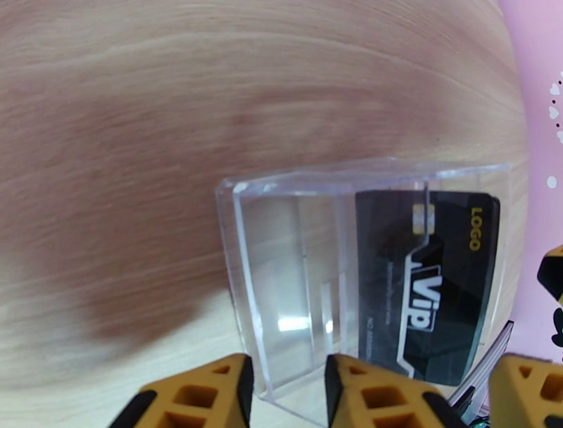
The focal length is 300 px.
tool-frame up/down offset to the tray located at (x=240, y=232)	up by 2.9 centimeters
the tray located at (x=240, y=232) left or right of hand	left
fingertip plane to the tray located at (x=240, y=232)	3.9 centimeters
